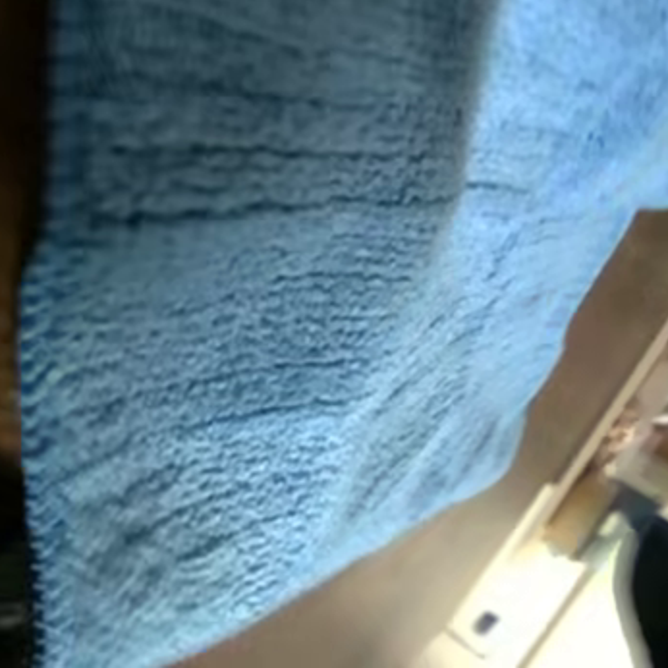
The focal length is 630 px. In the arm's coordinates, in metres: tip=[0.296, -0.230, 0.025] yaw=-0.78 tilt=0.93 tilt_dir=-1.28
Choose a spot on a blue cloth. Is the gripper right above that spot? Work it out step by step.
Blue cloth: pixel (365, 149)
Spot straight below the gripper: (228, 458)
Gap right in the picture: about 0.041 m
Gap up in the picture: about 0.037 m
Picture right, in the arm's axes = (cos(yaw), sin(yaw)) = (cos(-0.78), sin(-0.78)) = (0.711, -0.703)
Picture up, in the arm's axes = (-sin(yaw), cos(yaw)) = (0.703, 0.711)
Move = gap right * picture right + gap up * picture up = 0.041 * (0.711, -0.703) + 0.037 * (0.703, 0.711) = (0.055, -0.003) m
Goal = tip + move = (0.296, -0.230) + (0.055, -0.003) = (0.351, -0.233) m
Length of the move = sqrt(0.055^2 + (-0.003)^2) = 0.055 m
Lined up (within 0.02 m)? 0.055 >= 0.02, so no
